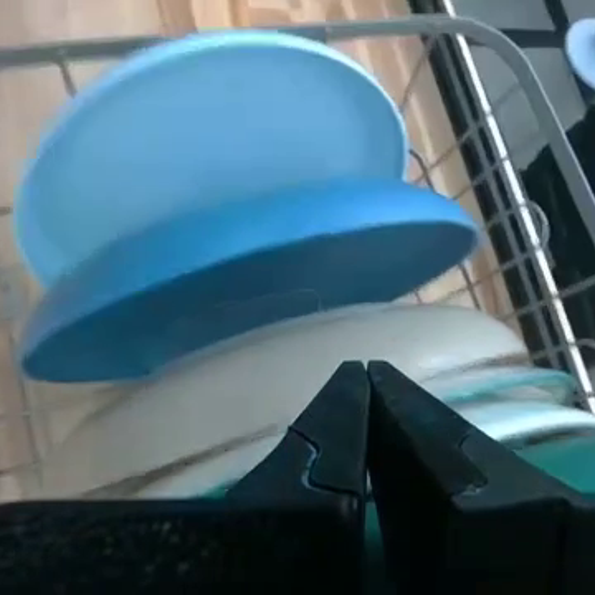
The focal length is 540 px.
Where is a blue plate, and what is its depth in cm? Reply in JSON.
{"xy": [314, 228], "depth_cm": 14.8}
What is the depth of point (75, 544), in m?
0.035
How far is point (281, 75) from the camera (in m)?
0.205
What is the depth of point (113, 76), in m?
0.179
